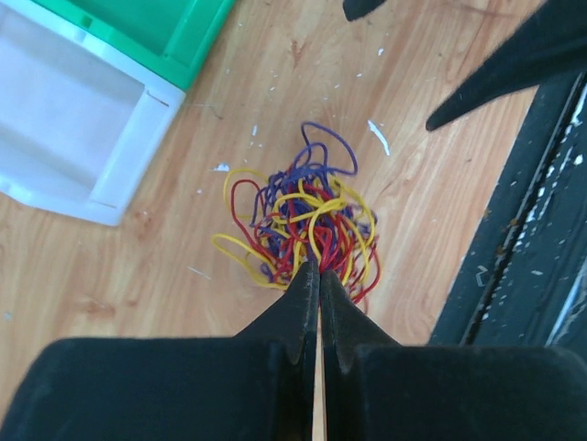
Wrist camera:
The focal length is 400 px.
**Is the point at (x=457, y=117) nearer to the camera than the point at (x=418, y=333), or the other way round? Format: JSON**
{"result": "point at (x=457, y=117)"}

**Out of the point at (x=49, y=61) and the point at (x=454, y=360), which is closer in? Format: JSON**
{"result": "point at (x=454, y=360)"}

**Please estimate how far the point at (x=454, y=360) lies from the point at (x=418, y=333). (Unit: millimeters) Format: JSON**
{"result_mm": 341}

